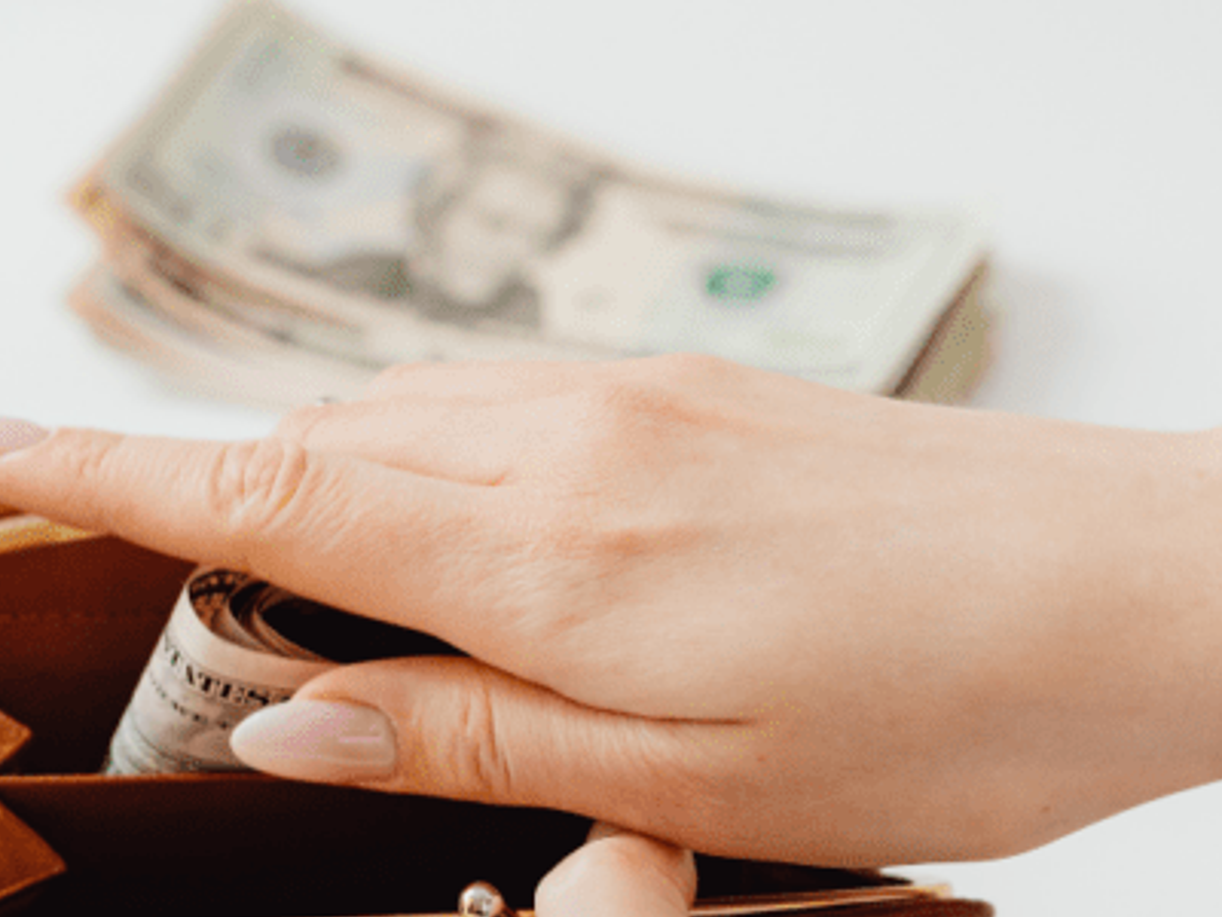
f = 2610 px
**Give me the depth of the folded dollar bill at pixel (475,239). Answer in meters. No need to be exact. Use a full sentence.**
From the viewpoint of this photo, the folded dollar bill at pixel (475,239) is 0.49 meters away.

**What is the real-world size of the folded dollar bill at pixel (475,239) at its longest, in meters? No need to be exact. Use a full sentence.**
Measured along its longest side, the folded dollar bill at pixel (475,239) is about 0.17 meters.

